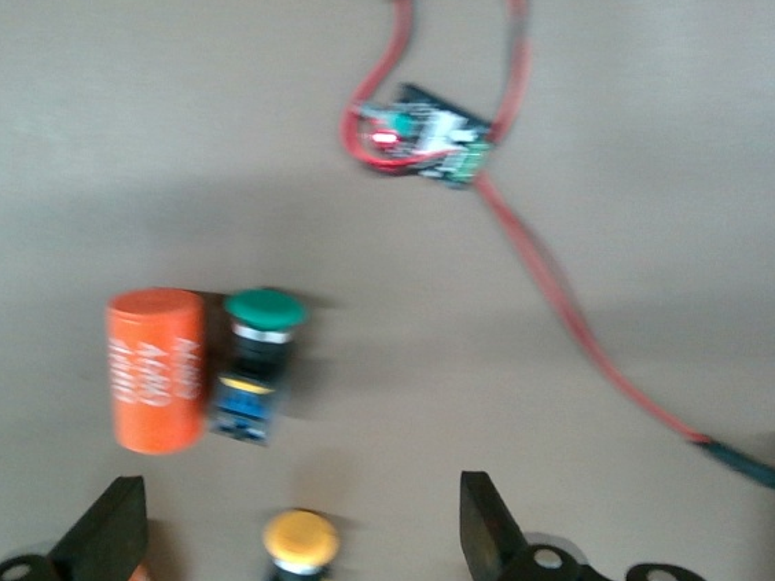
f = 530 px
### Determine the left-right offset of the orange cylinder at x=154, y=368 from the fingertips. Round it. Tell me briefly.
Looks like 9cm left.

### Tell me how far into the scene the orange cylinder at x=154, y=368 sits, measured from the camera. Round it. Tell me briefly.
About 27cm.

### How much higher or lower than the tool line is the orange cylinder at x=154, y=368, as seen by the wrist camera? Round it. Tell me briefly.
It's 1cm up.

